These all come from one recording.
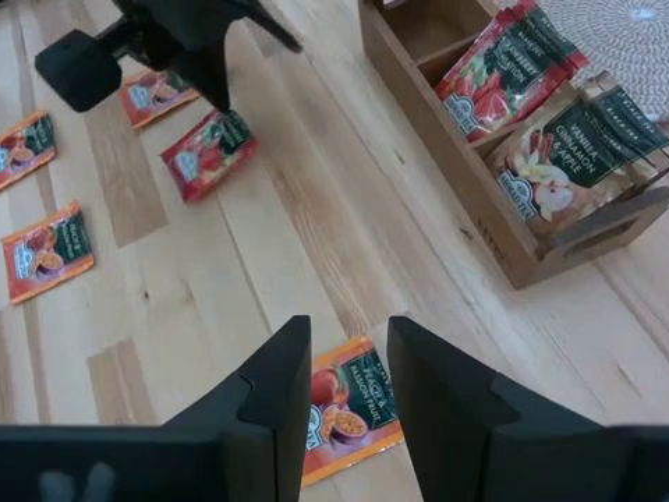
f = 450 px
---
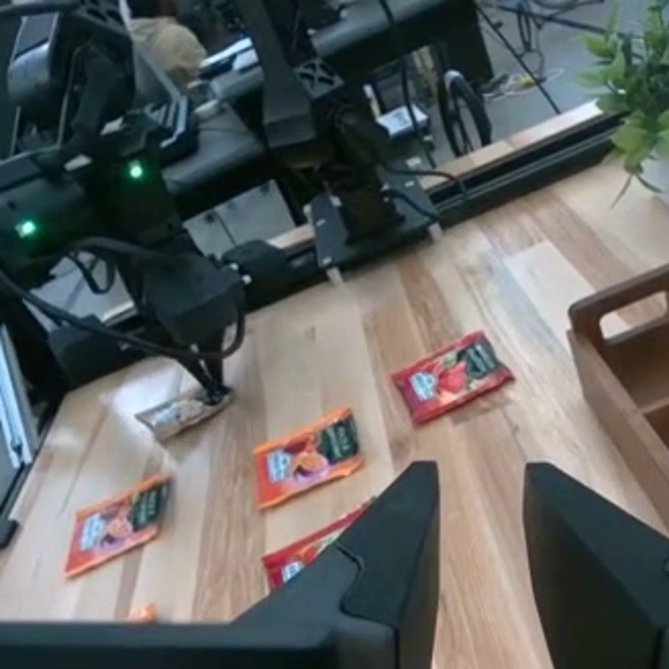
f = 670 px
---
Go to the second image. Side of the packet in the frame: right.
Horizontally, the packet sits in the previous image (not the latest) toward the left.
